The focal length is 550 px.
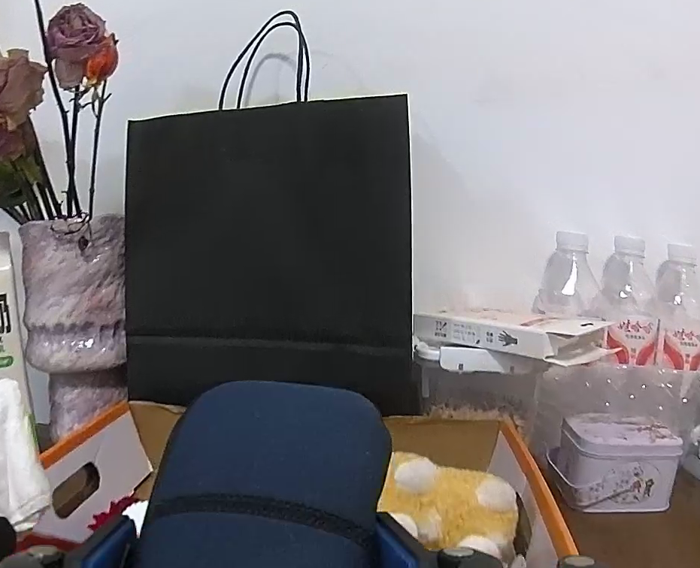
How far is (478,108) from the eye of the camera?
53.3 centimetres

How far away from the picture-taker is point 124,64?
0.568 metres

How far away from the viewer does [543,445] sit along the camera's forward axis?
0.502 metres

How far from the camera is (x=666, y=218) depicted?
0.517 meters

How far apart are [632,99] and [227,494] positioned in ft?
1.863

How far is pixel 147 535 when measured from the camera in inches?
4.40

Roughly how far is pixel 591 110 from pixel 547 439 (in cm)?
32.9

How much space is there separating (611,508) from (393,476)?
25.3 cm

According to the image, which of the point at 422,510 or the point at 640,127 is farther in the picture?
the point at 640,127

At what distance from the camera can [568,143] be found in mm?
525

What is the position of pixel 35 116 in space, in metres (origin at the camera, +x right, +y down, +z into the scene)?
(-0.352, -0.214, 0.562)

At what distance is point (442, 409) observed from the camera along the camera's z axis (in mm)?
462

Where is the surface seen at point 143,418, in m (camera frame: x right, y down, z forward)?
(-0.179, 0.114, 0.453)

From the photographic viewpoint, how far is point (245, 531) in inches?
4.31

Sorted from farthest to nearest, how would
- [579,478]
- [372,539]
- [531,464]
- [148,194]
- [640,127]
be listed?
[640,127] > [148,194] > [579,478] > [531,464] > [372,539]

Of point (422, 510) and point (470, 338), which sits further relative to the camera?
point (470, 338)

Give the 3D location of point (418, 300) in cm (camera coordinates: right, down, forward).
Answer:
(6.8, 1.5, 55.7)

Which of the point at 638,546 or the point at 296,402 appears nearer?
the point at 296,402

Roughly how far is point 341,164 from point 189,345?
20.1 cm

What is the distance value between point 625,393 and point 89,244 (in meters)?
0.517

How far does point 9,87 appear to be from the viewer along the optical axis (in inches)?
14.83

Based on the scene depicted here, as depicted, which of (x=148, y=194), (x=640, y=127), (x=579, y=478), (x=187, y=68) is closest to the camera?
(x=579, y=478)

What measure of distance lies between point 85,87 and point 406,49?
1.052 ft
